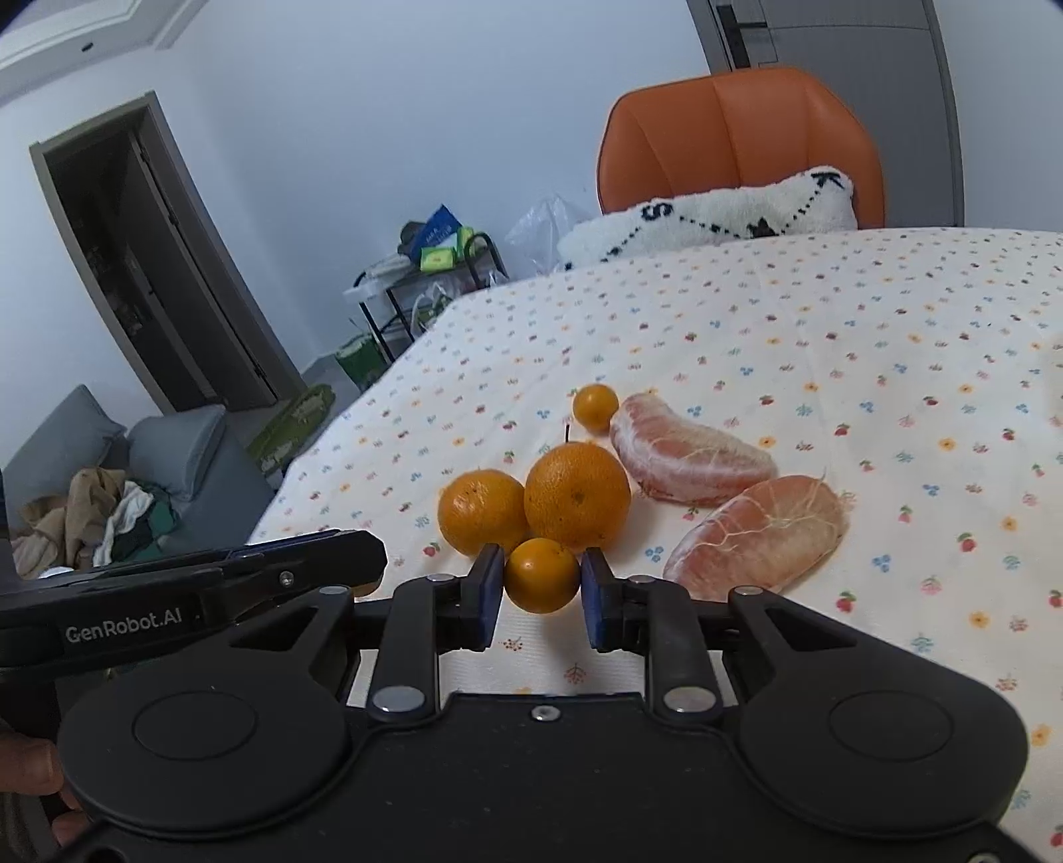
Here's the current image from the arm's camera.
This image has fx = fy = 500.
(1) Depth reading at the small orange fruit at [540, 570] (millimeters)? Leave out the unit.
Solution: 124
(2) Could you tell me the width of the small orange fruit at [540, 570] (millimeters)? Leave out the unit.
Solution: 20
